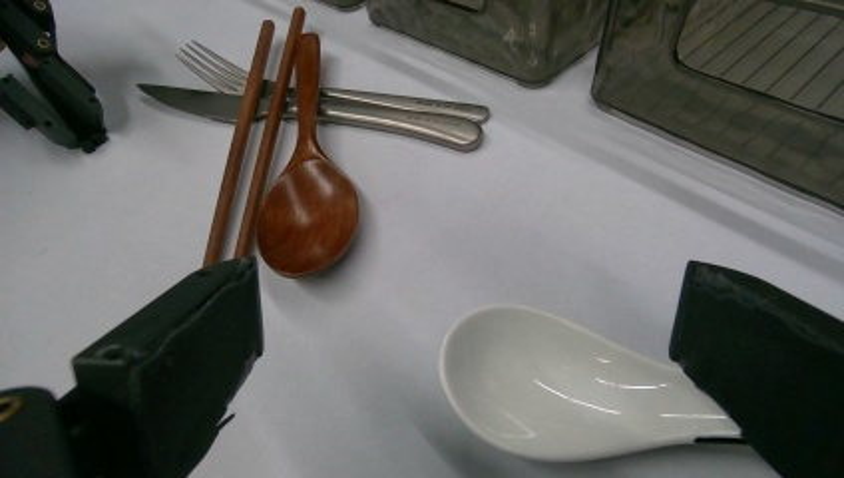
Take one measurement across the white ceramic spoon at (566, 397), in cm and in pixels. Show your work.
True size: about 6.6 cm
Edges: (442, 347), (678, 443)
Size in pixels = sqrt((678 - 442)^2 + (443 - 347)^2) = 255 px
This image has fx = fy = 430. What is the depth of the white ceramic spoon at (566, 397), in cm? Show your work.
Depth = focal length * true size / size in pixels = 430 * 6.6 / 255 = 11.1 cm
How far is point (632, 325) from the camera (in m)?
0.14
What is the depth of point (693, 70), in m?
0.16
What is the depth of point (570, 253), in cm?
15.9
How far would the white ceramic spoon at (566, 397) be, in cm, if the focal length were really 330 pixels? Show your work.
Depth = focal length * true size / size in pixels = 330 * 6.6 / 255 = 8.5 cm
